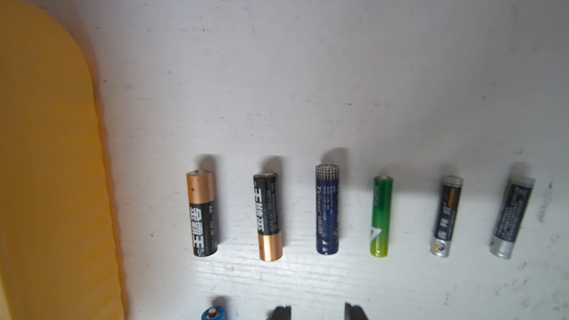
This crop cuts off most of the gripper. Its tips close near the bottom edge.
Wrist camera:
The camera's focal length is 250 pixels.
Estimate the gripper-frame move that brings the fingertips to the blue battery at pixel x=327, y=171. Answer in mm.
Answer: right by 6 mm, up by 34 mm and forward by 54 mm
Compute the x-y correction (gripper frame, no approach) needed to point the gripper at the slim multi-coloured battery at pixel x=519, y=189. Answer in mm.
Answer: right by 103 mm and up by 28 mm
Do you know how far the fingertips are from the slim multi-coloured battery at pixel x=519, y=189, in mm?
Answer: 117 mm
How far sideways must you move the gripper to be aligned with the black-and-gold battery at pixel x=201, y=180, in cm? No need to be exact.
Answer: left by 6 cm
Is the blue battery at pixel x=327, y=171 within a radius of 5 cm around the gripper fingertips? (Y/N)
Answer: N
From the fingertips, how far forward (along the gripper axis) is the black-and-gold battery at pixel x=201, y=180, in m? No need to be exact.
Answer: 0.06 m
